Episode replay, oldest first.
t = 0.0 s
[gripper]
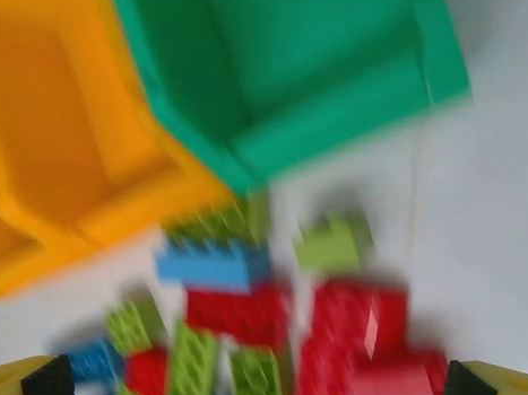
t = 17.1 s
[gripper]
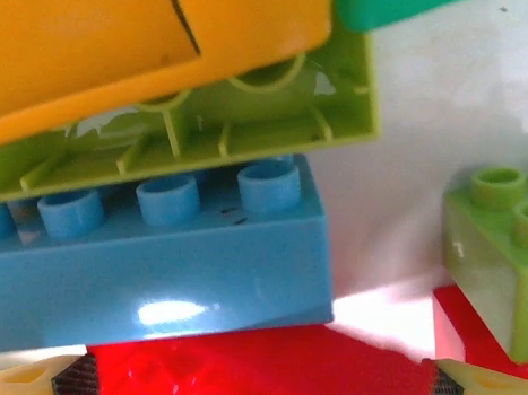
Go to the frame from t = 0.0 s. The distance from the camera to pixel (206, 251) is 25.5 cm.
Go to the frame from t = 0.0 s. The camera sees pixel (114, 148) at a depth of 31.1 cm.
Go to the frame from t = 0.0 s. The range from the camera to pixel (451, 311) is 22.2 cm.
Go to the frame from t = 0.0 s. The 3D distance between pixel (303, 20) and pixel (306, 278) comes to 14.3 cm.
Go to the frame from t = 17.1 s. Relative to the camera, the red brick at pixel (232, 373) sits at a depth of 8.7 cm.
